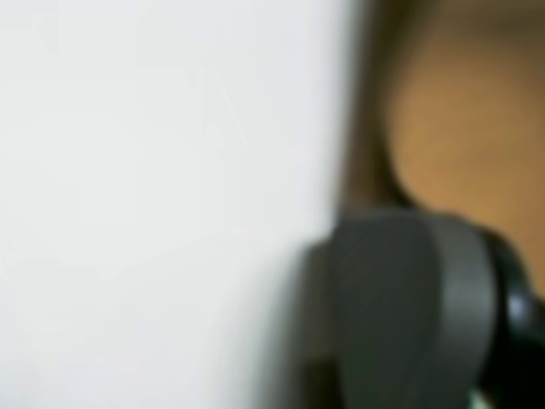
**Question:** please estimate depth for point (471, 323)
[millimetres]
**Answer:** about 76 mm

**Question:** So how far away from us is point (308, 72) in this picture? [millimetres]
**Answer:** about 122 mm

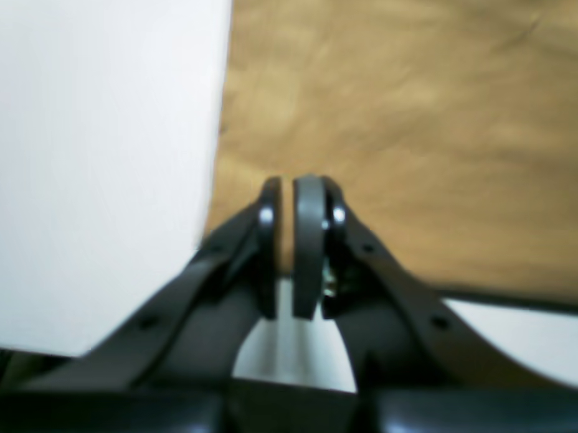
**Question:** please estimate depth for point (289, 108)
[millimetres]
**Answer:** about 155 mm

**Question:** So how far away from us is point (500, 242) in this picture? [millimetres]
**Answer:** about 141 mm

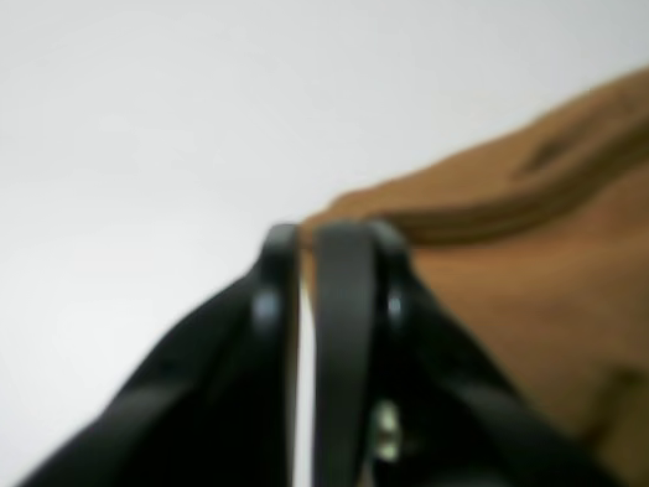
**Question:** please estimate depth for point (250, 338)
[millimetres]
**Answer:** about 94 mm

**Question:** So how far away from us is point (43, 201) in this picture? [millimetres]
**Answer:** about 195 mm

